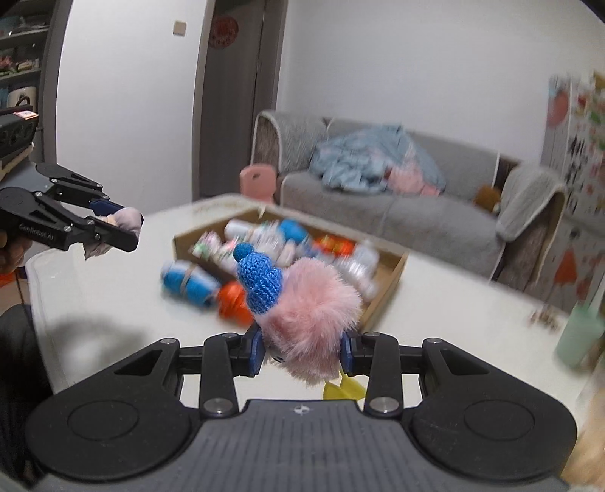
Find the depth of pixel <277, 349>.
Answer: Around 0.12 meters.
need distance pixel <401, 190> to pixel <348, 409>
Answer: Around 1.47 meters.
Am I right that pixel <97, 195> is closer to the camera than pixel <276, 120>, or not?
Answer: Yes.
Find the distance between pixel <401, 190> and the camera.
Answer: Around 1.37 meters.
